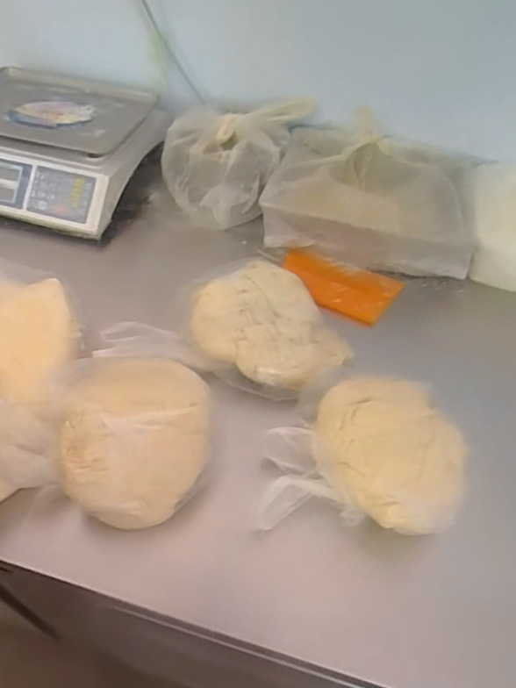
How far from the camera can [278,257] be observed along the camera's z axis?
2.763 ft

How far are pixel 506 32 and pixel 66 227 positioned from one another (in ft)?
2.850

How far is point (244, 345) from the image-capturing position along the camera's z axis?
2.140ft

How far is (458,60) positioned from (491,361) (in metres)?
0.613

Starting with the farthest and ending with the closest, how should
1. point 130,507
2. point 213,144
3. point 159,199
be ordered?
point 159,199, point 213,144, point 130,507

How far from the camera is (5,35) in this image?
1.259 meters

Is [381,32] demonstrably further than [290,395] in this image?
Yes

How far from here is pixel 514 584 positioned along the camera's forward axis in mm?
664

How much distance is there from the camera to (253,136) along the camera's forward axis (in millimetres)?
827

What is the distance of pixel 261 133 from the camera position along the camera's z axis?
32.90 inches

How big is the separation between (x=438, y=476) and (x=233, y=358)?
0.909ft

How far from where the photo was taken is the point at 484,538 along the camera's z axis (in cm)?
70.2

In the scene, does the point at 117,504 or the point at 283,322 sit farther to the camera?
the point at 283,322

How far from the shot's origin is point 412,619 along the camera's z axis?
0.672 metres

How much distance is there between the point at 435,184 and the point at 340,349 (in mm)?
343

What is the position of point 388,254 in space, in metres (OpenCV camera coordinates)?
(0.204, -0.141, 0.785)

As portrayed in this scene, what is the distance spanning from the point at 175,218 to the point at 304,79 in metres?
0.438

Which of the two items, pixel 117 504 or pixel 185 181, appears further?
pixel 185 181

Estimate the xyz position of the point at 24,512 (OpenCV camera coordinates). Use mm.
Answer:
(-266, 192, 571)

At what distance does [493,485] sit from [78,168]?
82.5cm

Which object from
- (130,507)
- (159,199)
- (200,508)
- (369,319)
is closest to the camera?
(130,507)

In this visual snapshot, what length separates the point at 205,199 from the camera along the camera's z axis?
2.779 feet

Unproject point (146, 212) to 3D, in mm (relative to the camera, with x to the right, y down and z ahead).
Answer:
(-203, -238, 911)
